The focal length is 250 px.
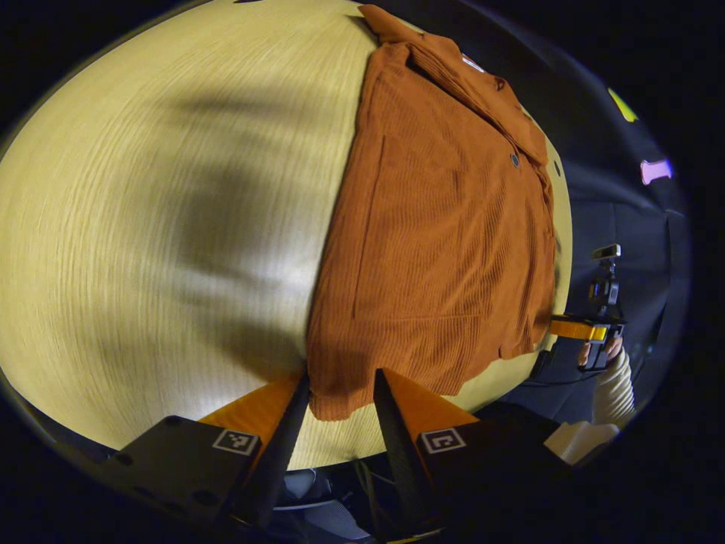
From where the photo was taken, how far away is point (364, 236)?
5.75 inches

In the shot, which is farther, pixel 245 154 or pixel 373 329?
pixel 373 329

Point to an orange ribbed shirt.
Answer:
(441, 227)

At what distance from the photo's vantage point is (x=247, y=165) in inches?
4.17

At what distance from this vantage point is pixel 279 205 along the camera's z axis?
119mm

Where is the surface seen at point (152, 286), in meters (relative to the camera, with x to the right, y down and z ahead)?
(-0.107, 0.008, 0.089)

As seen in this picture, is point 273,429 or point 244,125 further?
point 244,125

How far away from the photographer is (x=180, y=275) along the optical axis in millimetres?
97

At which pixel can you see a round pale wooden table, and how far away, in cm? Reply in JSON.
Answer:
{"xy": [161, 227], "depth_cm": 8.8}

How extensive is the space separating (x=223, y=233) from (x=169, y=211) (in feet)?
0.110

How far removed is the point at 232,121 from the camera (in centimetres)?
9.5

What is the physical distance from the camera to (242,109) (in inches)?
3.73

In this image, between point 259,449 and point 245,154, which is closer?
point 259,449

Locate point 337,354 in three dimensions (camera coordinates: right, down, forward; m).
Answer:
(-0.015, 0.060, 0.145)

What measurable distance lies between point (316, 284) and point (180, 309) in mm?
80

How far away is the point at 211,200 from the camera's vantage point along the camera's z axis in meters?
0.100

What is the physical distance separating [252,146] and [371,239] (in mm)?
95

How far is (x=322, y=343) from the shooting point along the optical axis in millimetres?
140

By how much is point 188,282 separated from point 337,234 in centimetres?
8.9
